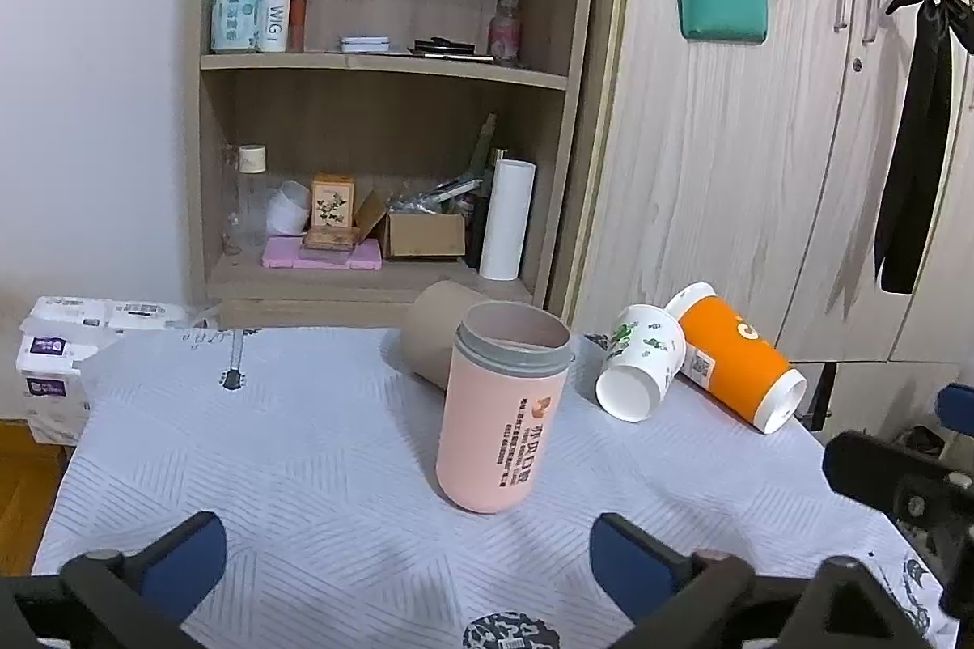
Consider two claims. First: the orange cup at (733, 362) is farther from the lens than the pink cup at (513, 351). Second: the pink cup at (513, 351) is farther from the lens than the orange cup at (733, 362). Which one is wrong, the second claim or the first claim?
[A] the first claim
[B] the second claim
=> B
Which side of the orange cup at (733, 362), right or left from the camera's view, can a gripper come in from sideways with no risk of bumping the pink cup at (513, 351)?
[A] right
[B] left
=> A
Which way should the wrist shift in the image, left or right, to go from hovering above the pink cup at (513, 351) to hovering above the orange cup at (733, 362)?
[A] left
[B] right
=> B
